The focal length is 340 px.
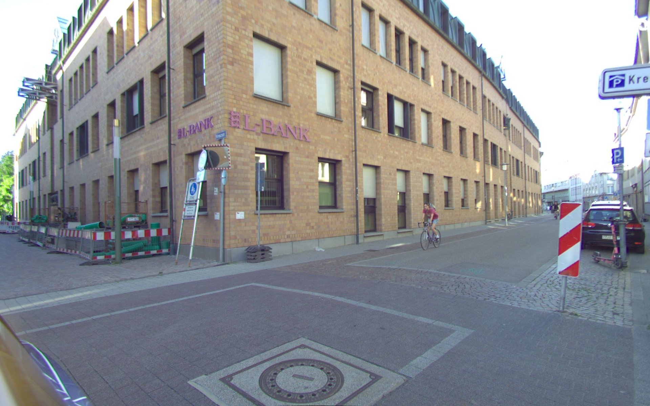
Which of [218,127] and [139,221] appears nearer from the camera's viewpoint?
[218,127]

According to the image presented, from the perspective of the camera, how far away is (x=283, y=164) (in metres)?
12.3

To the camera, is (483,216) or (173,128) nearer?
(173,128)

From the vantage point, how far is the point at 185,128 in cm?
1178

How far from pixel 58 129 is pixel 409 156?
26855 millimetres

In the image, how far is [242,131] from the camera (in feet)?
34.7

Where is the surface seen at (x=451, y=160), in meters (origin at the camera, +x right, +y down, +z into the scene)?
(8.89, -2.73, 22.91)

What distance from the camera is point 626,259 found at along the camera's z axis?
806cm

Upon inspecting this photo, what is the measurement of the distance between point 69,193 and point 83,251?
14089 millimetres

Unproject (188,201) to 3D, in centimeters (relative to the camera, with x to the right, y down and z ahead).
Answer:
(-395, 0, 1011)

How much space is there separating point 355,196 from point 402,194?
5.26 metres

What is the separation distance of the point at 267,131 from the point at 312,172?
2436 mm

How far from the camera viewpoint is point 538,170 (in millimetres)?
58363

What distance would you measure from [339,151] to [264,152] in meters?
3.71

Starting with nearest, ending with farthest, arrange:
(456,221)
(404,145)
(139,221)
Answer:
(139,221) < (404,145) < (456,221)

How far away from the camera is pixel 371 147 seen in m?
16.0

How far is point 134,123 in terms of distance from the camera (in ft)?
53.3

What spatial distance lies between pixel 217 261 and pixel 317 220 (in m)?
4.13

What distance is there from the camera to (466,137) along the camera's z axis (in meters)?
25.4

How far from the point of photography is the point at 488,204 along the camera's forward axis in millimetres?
29832

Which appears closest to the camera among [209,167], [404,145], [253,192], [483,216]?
[209,167]

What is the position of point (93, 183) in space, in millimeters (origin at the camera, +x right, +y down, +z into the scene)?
(-13504, -1076, 20133)

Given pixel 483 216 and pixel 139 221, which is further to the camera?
pixel 483 216
